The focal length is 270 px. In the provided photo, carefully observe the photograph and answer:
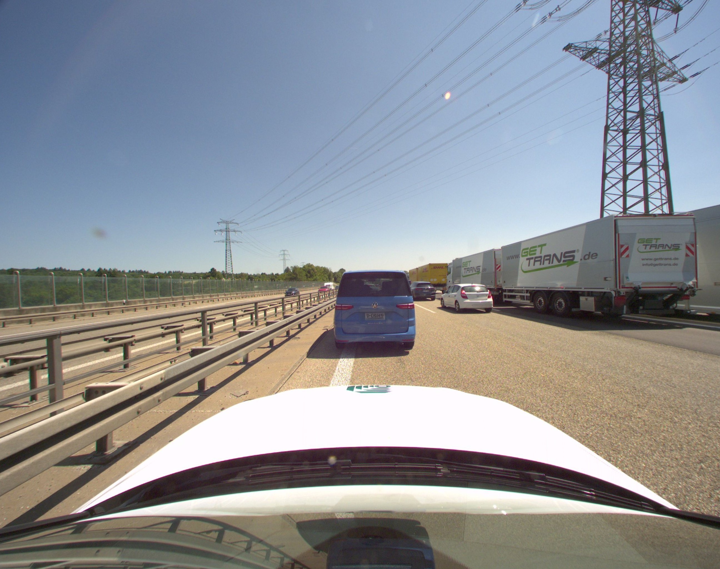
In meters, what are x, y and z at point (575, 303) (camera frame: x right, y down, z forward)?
(8.38, 0.82, 10.73)

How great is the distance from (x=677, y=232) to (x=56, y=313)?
1347 inches

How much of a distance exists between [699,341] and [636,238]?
3.63 metres

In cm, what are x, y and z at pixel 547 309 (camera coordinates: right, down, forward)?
(833, 122, 1234)

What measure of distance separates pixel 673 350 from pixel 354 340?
676 cm

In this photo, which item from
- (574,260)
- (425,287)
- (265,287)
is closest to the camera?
(574,260)

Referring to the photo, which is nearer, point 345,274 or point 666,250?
point 345,274

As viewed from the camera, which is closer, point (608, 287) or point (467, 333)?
point (467, 333)

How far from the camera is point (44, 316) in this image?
61.1 ft

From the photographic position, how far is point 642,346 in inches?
242

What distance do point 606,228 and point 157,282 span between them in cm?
3813

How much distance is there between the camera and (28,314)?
18.8 meters

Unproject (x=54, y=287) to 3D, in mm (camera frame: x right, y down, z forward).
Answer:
(-23510, 360, 20367)

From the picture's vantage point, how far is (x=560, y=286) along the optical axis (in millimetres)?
11315

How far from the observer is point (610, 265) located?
8.96 metres

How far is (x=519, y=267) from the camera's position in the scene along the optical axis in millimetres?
14207

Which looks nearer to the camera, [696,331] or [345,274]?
[345,274]

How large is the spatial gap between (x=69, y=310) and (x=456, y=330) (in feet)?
95.6

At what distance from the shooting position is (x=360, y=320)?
5.73m

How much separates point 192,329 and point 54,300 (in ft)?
74.8

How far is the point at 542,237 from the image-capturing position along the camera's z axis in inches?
487

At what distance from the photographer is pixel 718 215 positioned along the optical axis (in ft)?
30.0

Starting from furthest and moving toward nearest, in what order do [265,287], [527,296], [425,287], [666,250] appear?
[265,287]
[425,287]
[527,296]
[666,250]
